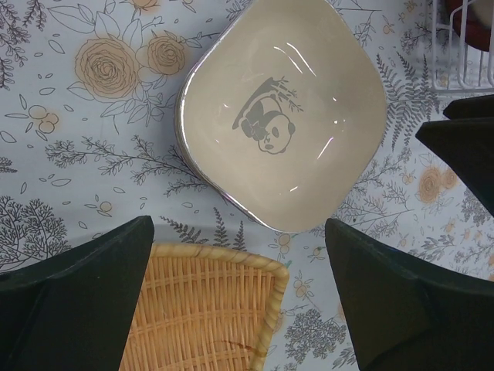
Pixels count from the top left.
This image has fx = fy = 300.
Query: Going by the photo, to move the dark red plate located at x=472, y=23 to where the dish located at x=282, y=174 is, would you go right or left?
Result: left
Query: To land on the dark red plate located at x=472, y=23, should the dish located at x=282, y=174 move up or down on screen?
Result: up
